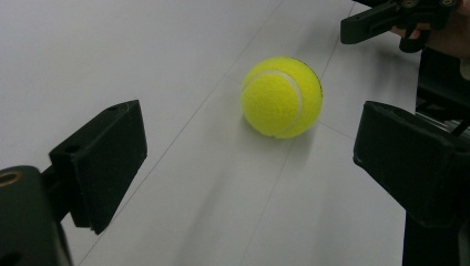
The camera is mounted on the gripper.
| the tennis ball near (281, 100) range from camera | 0.17 m |
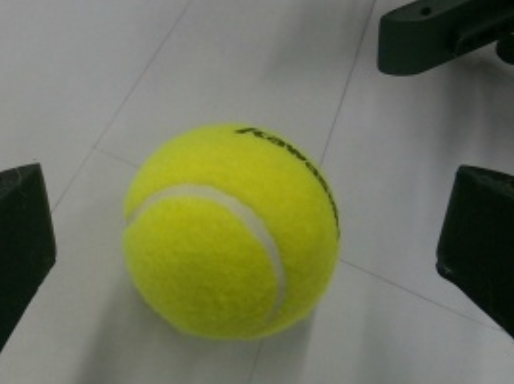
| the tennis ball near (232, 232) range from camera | 0.10 m |
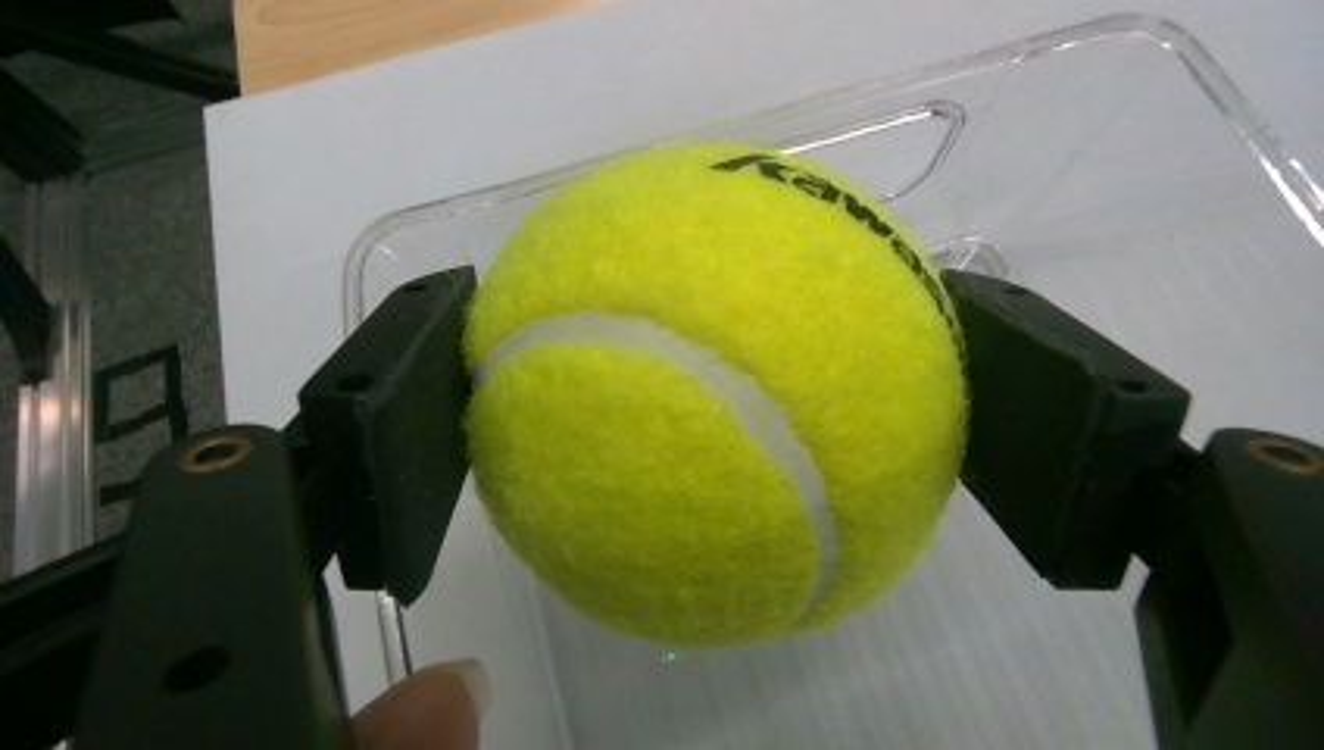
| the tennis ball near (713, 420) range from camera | 0.08 m |
